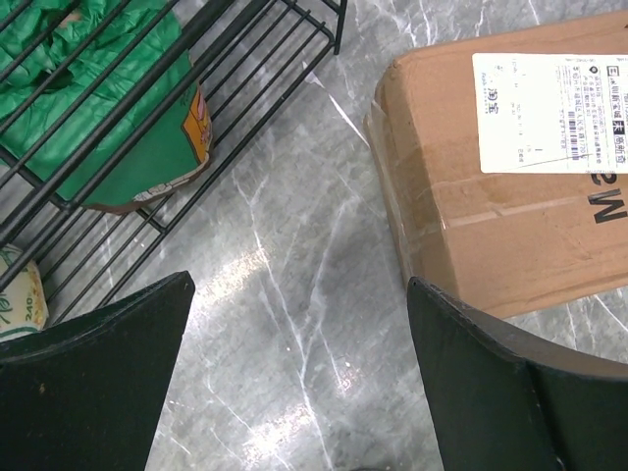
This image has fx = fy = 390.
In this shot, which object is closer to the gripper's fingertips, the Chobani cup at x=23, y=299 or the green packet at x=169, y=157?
The green packet.
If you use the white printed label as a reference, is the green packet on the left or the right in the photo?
Left.
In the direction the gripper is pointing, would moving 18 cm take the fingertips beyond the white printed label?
Yes.
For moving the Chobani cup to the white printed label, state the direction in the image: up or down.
Up.
